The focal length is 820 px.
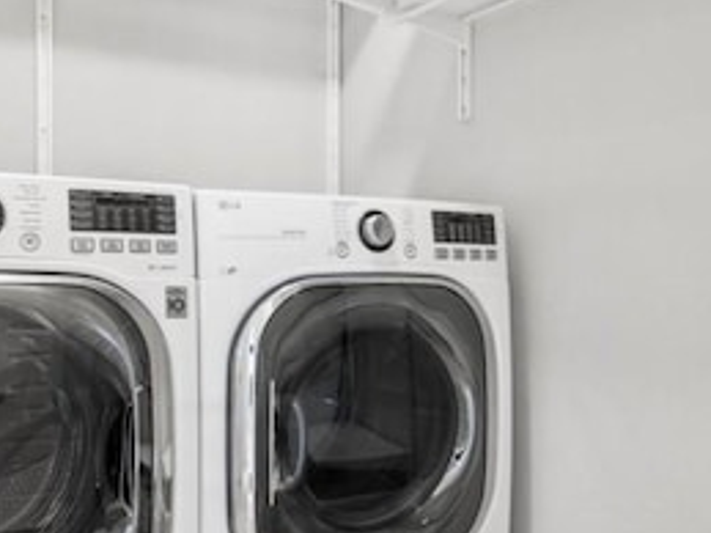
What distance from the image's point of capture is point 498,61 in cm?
211

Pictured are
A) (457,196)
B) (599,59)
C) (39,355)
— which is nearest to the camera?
(39,355)

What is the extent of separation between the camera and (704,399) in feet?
5.15

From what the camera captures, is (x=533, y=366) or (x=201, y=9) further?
(x=201, y=9)

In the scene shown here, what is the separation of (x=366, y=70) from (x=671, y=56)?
1127mm

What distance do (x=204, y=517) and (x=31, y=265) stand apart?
55 centimetres

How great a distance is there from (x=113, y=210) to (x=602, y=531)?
124 cm

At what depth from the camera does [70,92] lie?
223 cm

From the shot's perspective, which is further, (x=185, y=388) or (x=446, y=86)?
(x=446, y=86)

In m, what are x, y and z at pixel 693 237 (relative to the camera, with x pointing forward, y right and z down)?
(1.61, 0.67, -0.06)

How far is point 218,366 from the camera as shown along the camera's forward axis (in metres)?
1.55

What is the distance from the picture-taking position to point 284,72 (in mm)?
2600

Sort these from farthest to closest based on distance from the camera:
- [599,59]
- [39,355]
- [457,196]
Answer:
[457,196]
[599,59]
[39,355]

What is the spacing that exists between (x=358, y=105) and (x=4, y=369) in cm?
152

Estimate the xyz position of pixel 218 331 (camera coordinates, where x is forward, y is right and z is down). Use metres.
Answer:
(1.55, -0.26, 0.12)

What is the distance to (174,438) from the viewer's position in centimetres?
150

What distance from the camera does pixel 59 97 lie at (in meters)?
2.22

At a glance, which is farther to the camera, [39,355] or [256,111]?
[256,111]

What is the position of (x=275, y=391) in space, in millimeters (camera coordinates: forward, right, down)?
(1612, -154, 247)

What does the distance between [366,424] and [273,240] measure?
0.47 meters

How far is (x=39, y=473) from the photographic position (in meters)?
1.46

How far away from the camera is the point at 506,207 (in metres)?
2.08

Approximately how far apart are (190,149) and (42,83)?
1.42 ft
